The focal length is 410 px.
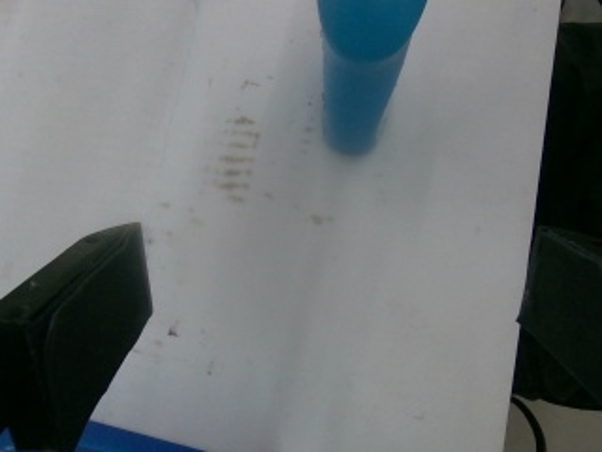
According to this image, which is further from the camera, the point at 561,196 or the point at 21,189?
the point at 561,196

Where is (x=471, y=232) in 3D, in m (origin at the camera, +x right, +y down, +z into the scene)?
(0.131, 0.005, 0.315)

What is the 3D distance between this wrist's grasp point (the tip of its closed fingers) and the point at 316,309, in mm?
209

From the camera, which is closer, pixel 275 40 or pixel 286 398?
pixel 286 398

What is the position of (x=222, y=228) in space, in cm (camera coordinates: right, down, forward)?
(-6.3, 0.2, 32.9)

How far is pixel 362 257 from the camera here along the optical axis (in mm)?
318

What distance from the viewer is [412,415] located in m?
0.299

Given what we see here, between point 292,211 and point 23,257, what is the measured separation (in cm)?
23.0

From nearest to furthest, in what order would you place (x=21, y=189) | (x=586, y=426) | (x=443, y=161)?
(x=443, y=161) < (x=21, y=189) < (x=586, y=426)

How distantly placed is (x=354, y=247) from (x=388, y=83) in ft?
0.444

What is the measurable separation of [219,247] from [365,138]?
142 mm

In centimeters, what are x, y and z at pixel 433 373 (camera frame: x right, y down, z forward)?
(9.8, 10.9, 30.2)

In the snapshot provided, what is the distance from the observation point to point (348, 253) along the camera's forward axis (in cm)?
31.9

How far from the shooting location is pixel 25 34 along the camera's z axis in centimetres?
36.8

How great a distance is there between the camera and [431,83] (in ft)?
1.097

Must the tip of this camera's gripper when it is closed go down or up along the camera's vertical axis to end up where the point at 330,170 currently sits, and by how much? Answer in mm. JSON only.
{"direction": "up", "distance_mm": 52}

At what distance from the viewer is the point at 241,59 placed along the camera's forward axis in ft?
1.144

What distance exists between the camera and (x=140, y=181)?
1.113 ft

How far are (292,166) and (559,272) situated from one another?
10.37 inches

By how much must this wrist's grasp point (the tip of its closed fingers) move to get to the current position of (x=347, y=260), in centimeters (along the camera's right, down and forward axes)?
(2.8, 1.9, 20.5)

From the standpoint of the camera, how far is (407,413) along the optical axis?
0.299 meters

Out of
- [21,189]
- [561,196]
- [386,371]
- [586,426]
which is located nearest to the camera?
[386,371]

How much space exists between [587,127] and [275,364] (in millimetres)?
380

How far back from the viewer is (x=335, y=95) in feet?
0.782

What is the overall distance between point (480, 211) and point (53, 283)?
30.9 centimetres

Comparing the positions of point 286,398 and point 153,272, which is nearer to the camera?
point 286,398

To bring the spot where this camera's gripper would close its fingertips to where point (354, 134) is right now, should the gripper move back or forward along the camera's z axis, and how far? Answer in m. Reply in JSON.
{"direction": "forward", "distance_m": 0.173}
